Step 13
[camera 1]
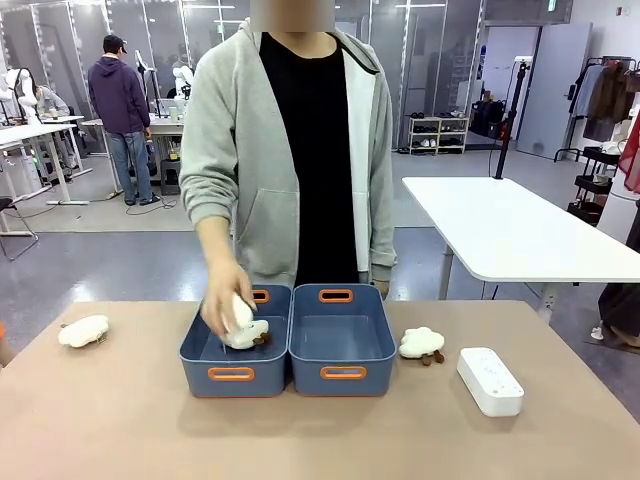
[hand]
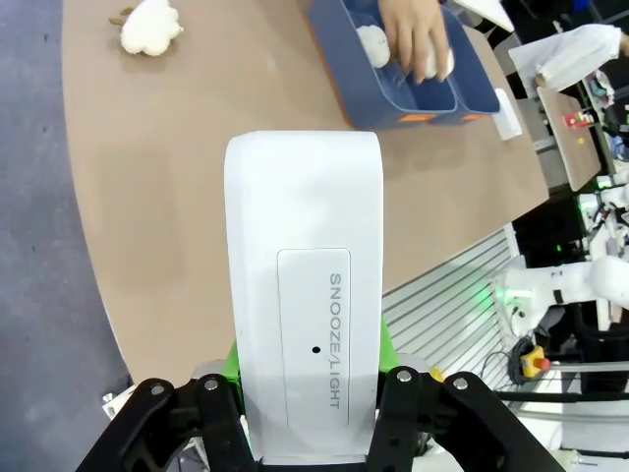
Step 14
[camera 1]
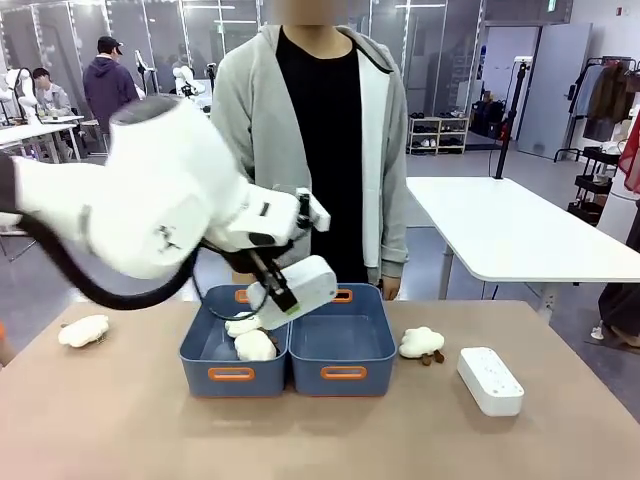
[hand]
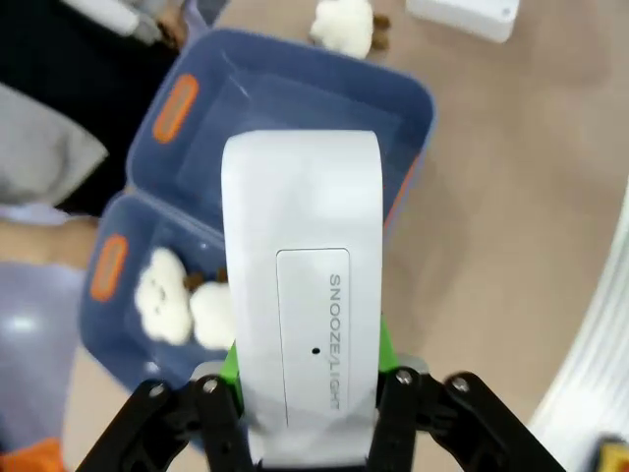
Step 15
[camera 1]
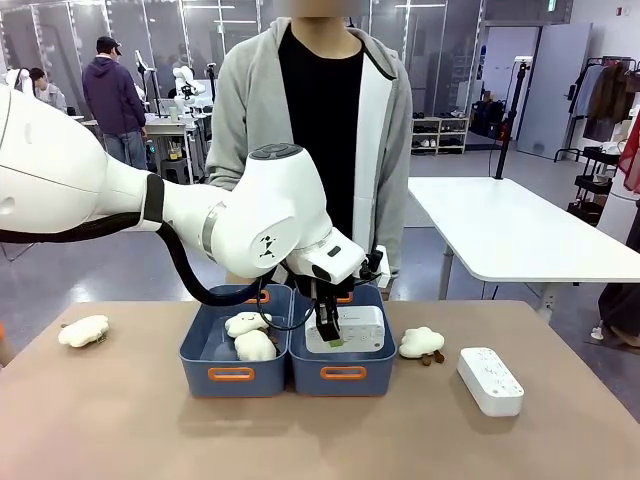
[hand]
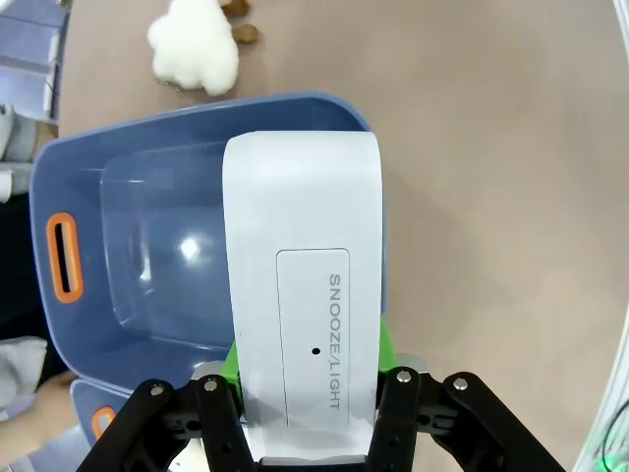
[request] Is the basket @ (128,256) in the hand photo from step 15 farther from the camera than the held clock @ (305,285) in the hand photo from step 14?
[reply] Yes
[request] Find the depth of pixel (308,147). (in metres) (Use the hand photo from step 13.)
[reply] 0.097
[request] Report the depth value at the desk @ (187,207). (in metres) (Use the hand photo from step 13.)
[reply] 0.391
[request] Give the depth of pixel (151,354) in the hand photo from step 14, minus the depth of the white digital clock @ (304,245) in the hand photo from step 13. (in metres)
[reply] 0.318
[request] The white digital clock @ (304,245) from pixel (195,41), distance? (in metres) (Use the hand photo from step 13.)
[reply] 0.457
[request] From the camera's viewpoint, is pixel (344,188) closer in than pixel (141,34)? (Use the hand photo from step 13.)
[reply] Yes
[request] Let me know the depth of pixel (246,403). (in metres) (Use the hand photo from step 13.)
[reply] 0.110
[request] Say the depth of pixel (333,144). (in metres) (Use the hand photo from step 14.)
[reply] 0.097
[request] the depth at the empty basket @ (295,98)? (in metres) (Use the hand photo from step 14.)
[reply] 0.399
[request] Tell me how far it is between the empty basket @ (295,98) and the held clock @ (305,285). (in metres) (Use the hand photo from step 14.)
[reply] 0.349
